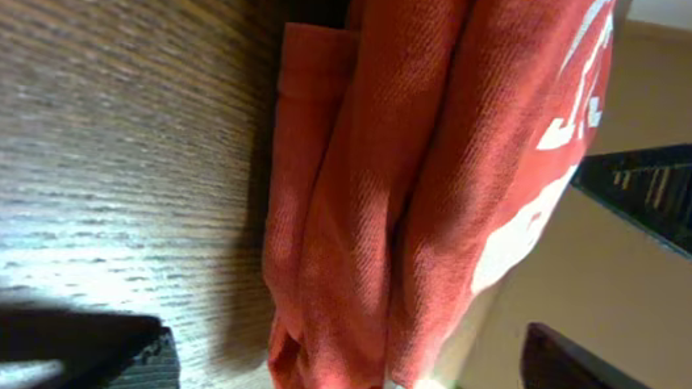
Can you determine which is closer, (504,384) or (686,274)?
(686,274)

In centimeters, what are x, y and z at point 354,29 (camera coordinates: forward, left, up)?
(8.6, -0.2, 3.3)

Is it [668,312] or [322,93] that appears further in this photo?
[668,312]

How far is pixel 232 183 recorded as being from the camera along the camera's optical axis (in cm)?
9.6

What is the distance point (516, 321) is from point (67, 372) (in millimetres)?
882

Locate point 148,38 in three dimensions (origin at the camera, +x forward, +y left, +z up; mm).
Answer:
(68, 31, 25)

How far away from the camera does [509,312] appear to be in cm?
84.6

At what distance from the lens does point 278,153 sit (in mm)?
96

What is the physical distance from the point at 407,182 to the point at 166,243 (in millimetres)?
50

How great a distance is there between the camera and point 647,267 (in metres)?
0.729

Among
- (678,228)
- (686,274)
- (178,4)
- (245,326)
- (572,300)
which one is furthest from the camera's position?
(572,300)

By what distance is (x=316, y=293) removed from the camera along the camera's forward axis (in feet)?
0.327

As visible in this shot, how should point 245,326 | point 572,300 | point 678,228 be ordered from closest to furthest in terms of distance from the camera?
1. point 245,326
2. point 678,228
3. point 572,300

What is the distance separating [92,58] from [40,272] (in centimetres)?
3.5

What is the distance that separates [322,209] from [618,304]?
33.52 inches

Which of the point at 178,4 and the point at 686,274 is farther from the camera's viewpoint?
the point at 686,274

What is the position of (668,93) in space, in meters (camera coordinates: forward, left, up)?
(0.766, -0.591, 0.184)

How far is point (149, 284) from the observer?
88 millimetres

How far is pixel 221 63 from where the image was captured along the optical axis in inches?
3.20

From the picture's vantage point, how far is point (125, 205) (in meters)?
0.076

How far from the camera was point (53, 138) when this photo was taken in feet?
0.205

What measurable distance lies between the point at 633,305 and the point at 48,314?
0.893 meters
